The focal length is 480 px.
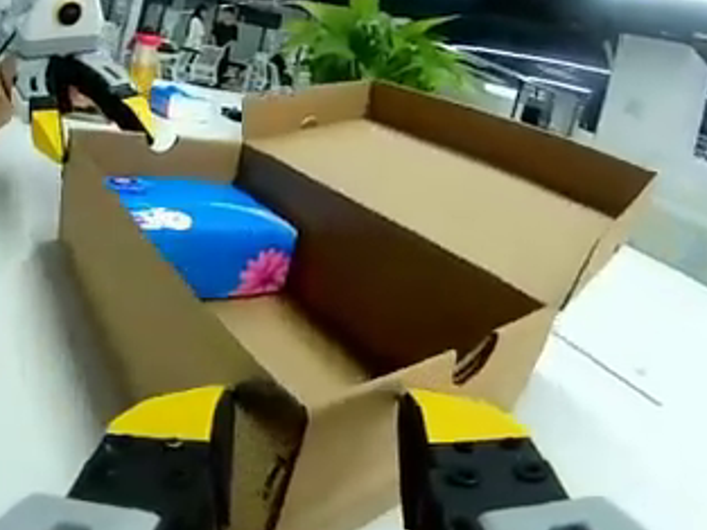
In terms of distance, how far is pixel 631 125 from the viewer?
4607 millimetres

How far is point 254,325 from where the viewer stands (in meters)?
0.299

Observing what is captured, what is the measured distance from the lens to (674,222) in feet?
3.128

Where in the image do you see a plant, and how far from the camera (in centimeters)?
(373,48), 76.3 centimeters

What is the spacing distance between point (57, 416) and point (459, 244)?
0.230 metres

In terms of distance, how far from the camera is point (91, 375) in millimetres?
215

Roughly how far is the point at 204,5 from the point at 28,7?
17.578ft

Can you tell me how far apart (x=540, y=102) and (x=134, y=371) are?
18.862 ft

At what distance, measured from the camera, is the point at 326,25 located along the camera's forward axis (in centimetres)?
78.0

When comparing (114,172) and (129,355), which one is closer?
(129,355)

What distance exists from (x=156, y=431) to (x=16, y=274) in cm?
25.3

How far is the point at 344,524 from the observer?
163mm

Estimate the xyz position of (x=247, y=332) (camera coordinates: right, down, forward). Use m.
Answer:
(-0.065, 0.043, 0.291)

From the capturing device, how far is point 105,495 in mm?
67

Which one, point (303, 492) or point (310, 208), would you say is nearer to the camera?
point (303, 492)

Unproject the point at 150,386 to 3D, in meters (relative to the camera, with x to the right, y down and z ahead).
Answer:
(-0.080, 0.052, 0.177)

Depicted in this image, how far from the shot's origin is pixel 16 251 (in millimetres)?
285

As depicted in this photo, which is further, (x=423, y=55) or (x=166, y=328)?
(x=423, y=55)
